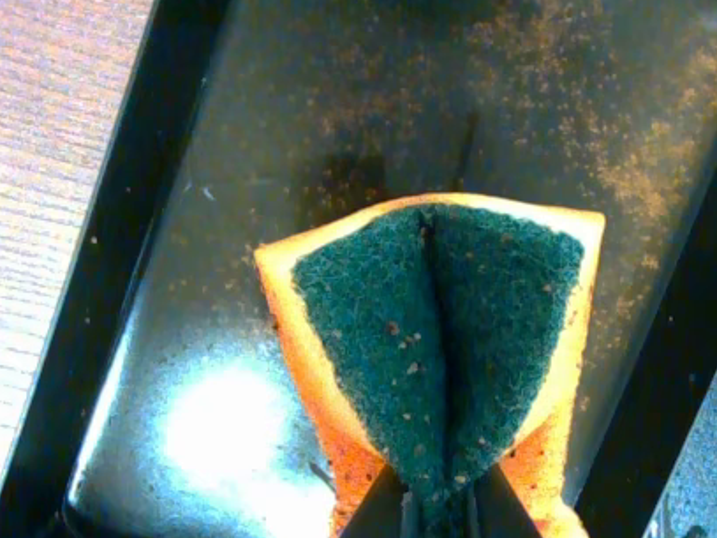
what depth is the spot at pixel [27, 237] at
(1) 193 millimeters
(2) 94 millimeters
1
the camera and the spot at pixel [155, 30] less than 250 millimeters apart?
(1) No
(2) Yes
2
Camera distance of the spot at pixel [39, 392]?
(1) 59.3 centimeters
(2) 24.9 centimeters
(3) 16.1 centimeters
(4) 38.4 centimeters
3
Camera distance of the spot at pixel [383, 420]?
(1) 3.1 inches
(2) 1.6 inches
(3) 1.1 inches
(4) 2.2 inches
1
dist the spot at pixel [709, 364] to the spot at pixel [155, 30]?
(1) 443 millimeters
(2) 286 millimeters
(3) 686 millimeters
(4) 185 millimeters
4
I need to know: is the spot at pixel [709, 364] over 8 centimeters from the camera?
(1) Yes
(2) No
1
